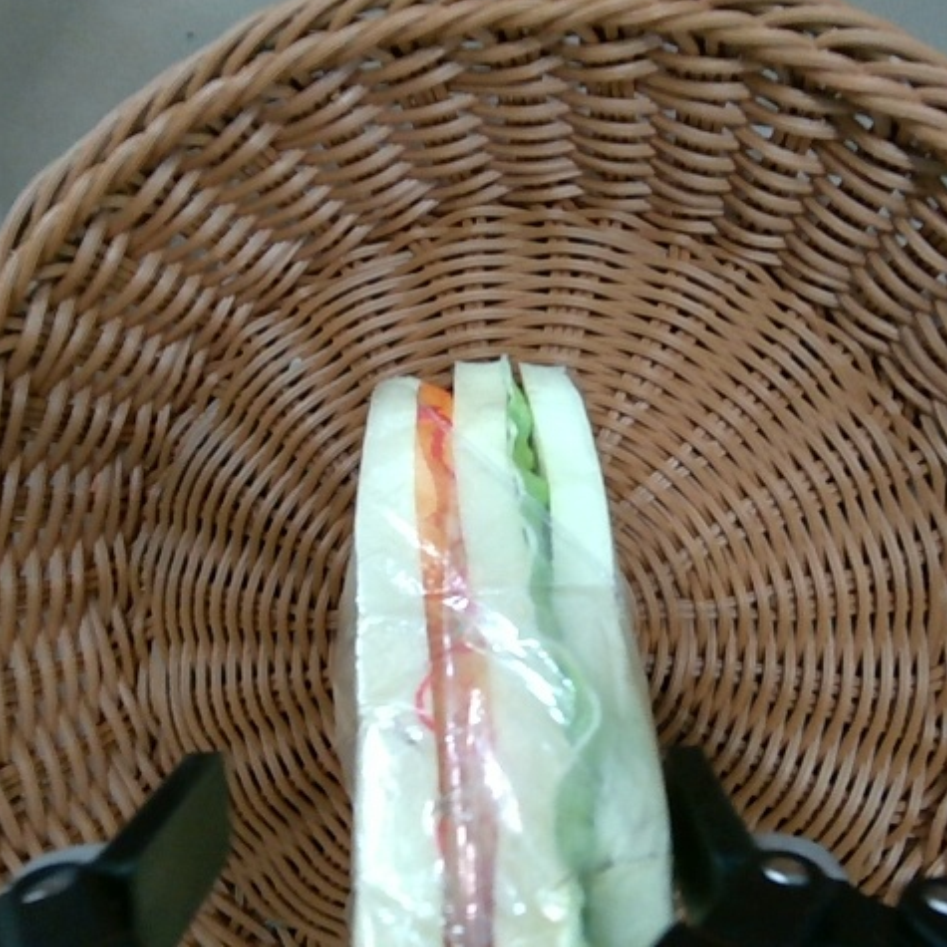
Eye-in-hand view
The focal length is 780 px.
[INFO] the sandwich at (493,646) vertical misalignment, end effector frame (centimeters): up by 2.8
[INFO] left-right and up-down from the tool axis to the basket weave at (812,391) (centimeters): right by 9.1, up by 6.9
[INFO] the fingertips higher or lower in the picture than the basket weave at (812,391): lower
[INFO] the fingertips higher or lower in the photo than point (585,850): higher
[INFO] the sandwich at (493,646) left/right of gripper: right
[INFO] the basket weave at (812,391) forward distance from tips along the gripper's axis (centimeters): 4.1
